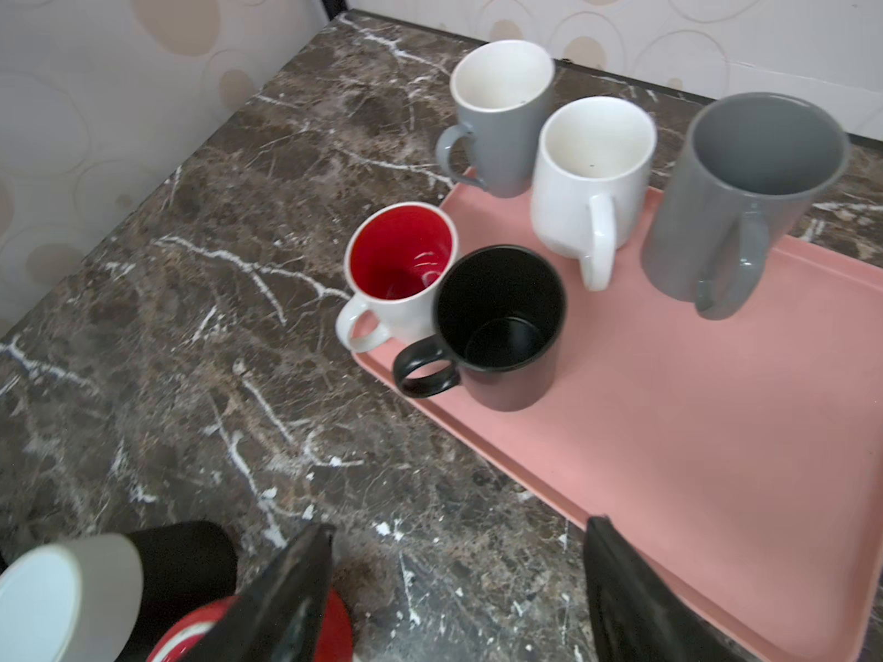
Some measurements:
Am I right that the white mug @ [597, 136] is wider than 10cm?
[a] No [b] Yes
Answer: [a] No
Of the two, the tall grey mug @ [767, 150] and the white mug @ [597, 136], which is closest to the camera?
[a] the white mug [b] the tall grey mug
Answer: [b] the tall grey mug
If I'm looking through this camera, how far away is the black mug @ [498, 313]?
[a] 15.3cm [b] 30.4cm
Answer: [b] 30.4cm
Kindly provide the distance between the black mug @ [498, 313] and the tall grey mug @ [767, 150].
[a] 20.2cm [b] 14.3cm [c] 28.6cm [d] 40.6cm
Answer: [a] 20.2cm
